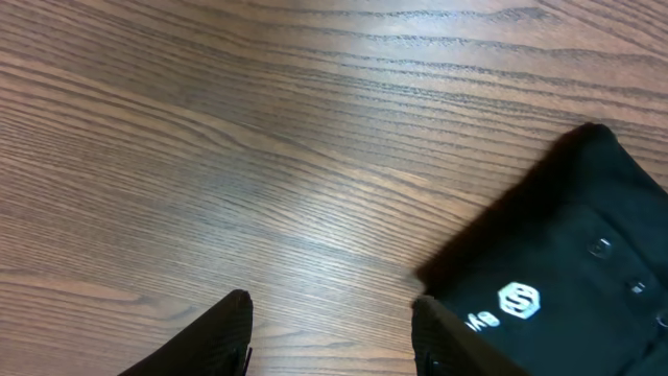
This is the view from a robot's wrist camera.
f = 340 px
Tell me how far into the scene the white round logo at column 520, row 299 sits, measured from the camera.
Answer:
23 cm
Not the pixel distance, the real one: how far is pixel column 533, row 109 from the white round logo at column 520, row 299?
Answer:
13 cm
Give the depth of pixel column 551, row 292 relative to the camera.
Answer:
23 cm
